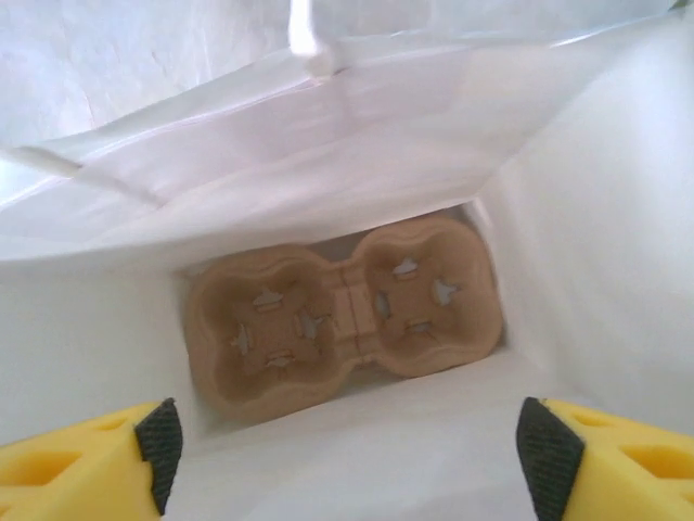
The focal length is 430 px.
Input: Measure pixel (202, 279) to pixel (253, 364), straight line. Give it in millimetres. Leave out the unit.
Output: 74
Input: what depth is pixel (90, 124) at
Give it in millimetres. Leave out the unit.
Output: 376
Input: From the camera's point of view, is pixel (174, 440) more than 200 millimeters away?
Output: no
